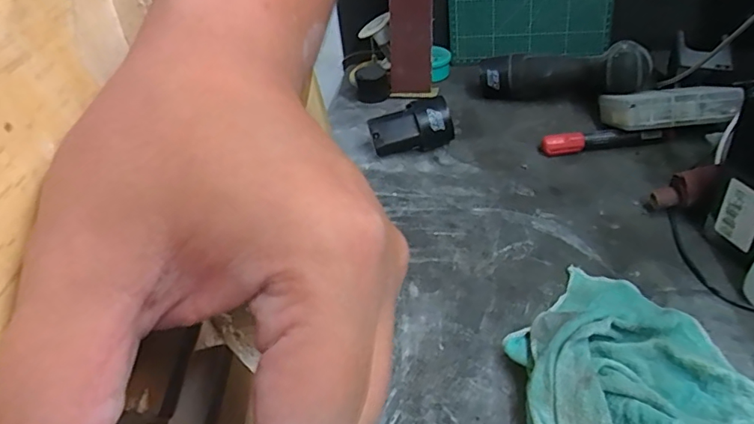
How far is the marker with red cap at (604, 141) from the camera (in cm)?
51.7
